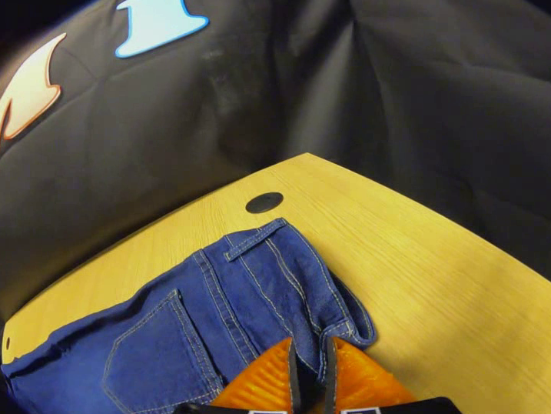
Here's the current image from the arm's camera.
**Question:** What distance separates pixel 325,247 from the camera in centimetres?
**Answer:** Approximately 25 cm.

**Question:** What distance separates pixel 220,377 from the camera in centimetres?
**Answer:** Approximately 13 cm.

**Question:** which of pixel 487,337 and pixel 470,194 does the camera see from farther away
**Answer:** Pixel 470,194.

